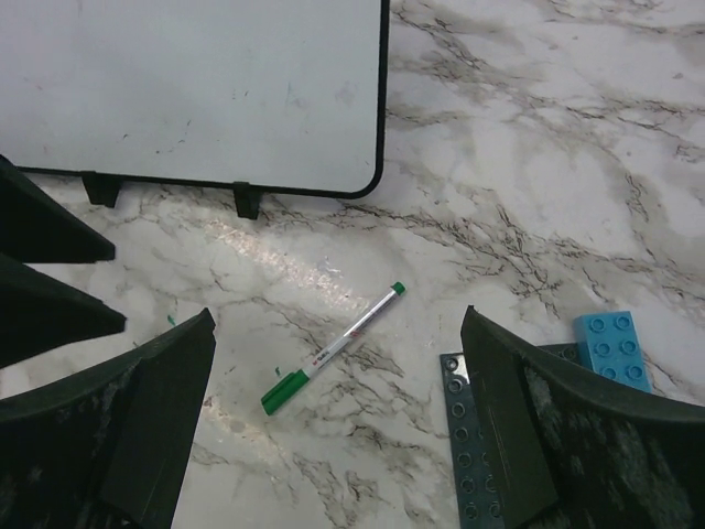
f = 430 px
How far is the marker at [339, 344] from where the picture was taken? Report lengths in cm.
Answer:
The depth of the marker at [339, 344] is 32.9 centimetres.
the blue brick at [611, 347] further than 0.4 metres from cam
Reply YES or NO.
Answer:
NO
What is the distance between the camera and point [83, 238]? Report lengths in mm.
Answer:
Point [83, 238] is at a depth of 252 millimetres.
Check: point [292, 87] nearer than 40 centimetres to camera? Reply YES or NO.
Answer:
YES
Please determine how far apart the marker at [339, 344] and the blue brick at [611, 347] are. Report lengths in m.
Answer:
Measured in 3D, the distance from the marker at [339, 344] to the blue brick at [611, 347] is 0.186 metres.
